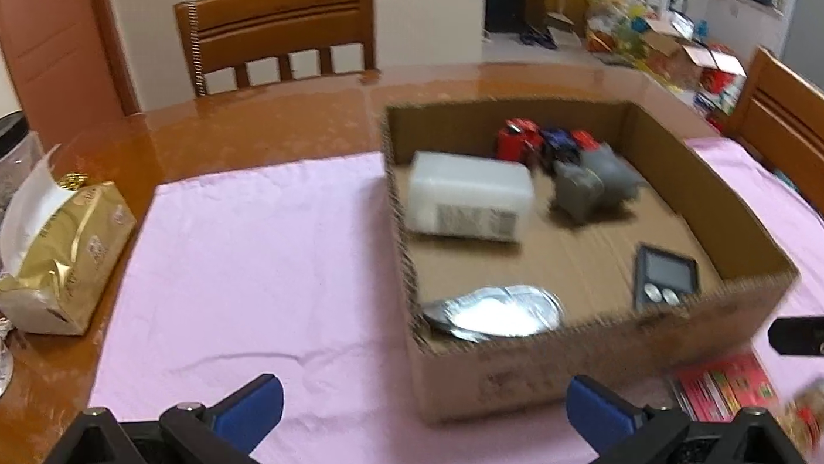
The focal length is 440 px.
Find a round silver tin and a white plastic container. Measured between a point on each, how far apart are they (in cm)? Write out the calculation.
Round silver tin: pixel (494, 312), depth ~ 25.3 cm
White plastic container: pixel (467, 194), depth ~ 27.8 cm
Offset in the image plane ~ 7.5 cm
Depth offset = 27.8 - 25.3 = 2.5 cm
Total distance = sqrt(offset in the image plane**2 + depth offset**2) = sqrt(7.5**2 + 2.5**2) = 7.9 cm
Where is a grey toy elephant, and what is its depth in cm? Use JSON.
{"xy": [592, 180], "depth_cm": 30.0}
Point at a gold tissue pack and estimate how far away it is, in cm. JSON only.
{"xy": [60, 263], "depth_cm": 24.5}
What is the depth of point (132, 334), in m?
0.265
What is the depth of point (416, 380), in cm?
20.2
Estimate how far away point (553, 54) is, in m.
2.884
